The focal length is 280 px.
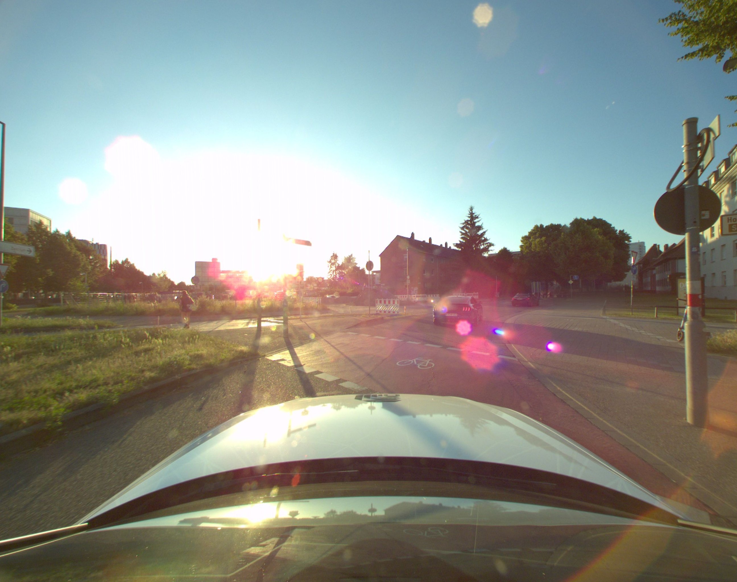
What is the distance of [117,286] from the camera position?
7841 centimetres

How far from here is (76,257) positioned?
46147mm

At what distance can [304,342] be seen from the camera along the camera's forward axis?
861cm

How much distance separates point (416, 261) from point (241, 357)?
49430 mm

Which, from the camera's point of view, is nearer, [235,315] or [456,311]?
[456,311]

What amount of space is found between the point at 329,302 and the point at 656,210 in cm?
4550

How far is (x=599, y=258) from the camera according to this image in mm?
34901

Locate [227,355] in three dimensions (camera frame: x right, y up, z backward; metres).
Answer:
(-3.17, -1.43, -6.01)

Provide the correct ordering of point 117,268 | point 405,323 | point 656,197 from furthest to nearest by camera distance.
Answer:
point 117,268, point 405,323, point 656,197

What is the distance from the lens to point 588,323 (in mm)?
12770

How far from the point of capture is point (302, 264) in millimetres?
15786

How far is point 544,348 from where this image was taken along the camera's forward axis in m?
7.49

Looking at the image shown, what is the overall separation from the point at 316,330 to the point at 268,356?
4505 mm

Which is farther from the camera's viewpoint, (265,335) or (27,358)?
(265,335)

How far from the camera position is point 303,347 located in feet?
25.6

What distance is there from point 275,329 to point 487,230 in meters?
52.9

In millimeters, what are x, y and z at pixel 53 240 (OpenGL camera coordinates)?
(-51471, 7689, -44271)

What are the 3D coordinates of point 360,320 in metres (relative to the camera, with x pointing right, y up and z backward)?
(-0.66, -1.52, -13.72)

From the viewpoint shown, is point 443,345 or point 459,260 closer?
point 443,345

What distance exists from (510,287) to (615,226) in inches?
950

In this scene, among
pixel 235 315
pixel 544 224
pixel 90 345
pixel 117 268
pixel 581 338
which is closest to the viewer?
pixel 90 345

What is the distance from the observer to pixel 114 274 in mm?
76967

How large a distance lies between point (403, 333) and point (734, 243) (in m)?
36.5
